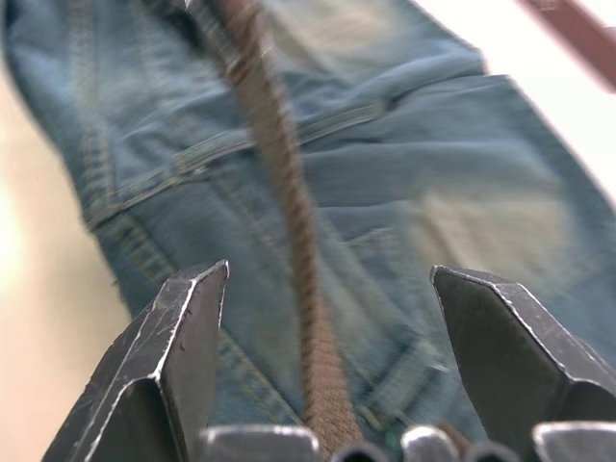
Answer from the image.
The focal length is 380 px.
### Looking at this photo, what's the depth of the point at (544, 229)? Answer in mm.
291 mm

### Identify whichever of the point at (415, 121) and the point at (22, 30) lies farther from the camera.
the point at (415, 121)

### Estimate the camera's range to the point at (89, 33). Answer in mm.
239 mm

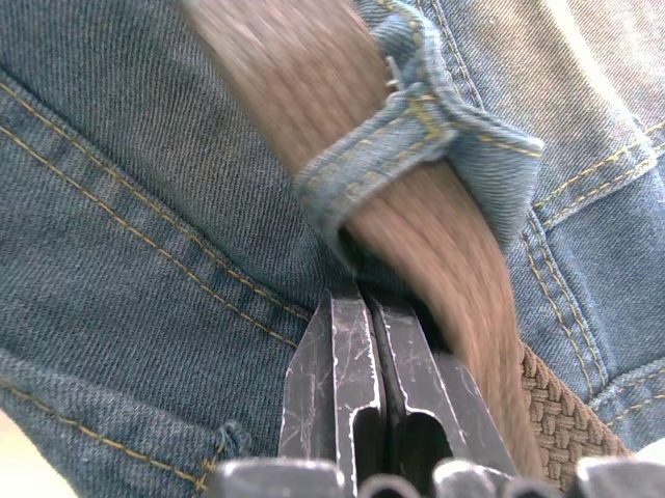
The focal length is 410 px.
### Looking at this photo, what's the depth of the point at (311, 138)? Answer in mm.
76 mm

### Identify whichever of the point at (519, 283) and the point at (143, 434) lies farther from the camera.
the point at (519, 283)

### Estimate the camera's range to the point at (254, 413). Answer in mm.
91 mm

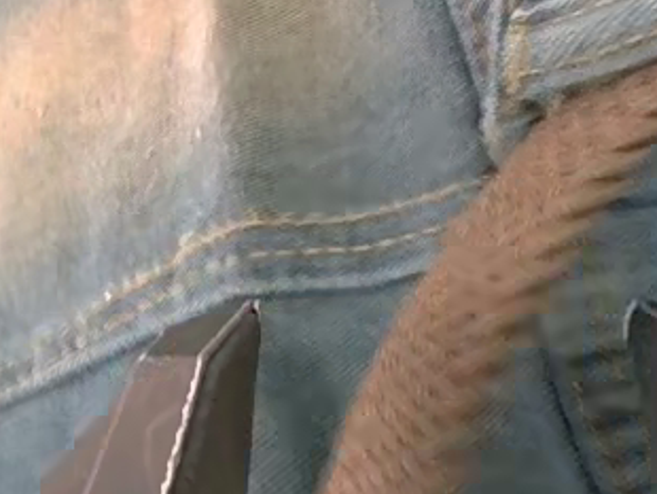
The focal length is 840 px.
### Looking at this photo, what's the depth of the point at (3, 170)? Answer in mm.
196 mm

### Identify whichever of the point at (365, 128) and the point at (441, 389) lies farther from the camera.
the point at (365, 128)

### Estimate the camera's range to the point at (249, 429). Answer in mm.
108 mm

